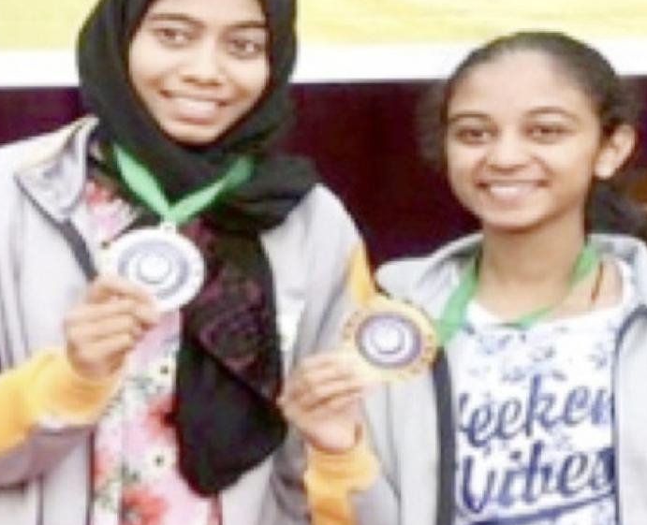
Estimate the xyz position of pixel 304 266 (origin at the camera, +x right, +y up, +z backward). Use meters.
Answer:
(-0.02, 0.00, -2.66)

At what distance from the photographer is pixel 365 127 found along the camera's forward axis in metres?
5.79

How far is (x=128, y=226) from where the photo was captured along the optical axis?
2588mm

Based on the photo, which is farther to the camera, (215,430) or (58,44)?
(58,44)

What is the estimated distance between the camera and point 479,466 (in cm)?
262

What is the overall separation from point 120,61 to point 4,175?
0.64ft

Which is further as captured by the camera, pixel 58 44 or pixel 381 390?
pixel 58 44

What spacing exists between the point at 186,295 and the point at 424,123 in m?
0.57

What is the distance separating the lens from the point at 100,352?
237cm

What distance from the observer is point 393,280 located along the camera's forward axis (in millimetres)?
2803

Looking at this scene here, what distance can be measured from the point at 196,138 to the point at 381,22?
1994 millimetres

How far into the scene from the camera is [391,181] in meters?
5.81

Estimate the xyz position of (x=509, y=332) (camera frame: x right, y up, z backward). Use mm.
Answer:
(230, -87, -2682)

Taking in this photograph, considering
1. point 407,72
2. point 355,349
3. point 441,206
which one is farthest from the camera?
point 441,206

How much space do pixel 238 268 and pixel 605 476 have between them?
0.51 meters

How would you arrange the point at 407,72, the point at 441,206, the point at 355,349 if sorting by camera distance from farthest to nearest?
1. the point at 441,206
2. the point at 407,72
3. the point at 355,349

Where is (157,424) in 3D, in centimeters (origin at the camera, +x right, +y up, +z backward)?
(-20, -19, -257)

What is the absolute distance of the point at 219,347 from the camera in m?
2.55

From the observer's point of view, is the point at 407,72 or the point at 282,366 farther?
the point at 407,72

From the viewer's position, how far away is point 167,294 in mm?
2446

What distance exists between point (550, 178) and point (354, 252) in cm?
26

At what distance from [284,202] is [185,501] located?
1.24 feet

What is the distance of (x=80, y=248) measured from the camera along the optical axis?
2560mm
